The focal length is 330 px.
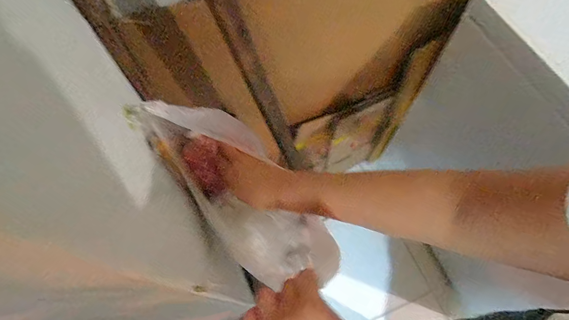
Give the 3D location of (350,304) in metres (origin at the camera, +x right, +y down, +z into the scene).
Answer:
(0.237, 0.520, 1.175)

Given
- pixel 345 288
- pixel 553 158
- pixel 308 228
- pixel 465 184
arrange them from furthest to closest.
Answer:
1. pixel 345 288
2. pixel 553 158
3. pixel 308 228
4. pixel 465 184

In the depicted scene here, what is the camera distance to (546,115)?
2.868 feet

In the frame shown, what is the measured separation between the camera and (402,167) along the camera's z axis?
1.297 metres

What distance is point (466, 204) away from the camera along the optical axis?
348 millimetres

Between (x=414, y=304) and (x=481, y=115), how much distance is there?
0.690 metres

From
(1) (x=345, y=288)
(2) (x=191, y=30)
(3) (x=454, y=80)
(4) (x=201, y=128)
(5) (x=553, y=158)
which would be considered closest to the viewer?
(4) (x=201, y=128)

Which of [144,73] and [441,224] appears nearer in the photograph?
[441,224]

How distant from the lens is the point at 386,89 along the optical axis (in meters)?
0.987

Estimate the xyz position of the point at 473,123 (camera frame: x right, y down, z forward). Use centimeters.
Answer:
(58.7, -11.3, 101.0)

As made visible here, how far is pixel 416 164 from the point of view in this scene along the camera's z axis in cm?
126.1

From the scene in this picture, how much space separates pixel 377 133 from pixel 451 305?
2.123 feet

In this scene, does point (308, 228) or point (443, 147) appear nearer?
point (308, 228)

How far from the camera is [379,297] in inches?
47.01

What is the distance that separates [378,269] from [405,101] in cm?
61.6

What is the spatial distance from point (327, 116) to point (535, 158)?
2.182ft

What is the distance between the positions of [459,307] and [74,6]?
1.335 m

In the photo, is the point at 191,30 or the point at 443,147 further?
the point at 443,147

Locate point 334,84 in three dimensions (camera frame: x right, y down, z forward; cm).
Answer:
(15.6, -23.7, 102.2)

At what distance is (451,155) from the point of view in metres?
1.168

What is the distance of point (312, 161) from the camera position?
1194mm

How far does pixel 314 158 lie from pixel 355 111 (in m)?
0.231

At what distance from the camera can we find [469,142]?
1083 millimetres
